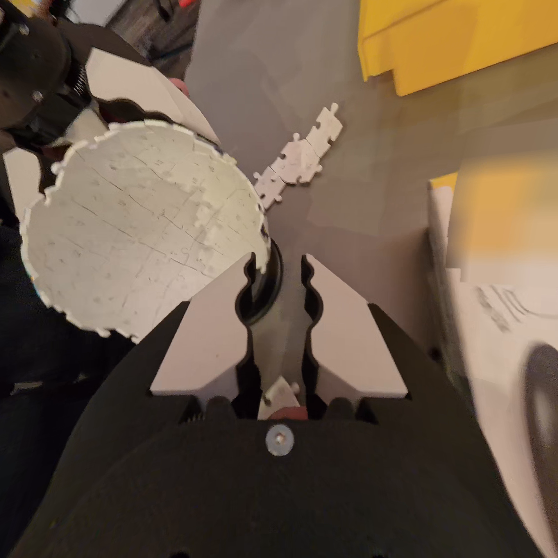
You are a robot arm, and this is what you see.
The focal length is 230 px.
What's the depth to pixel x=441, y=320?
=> 12.7 centimeters
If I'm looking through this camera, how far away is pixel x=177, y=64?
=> 206.6 centimeters
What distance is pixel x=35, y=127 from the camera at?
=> 14.7 centimeters
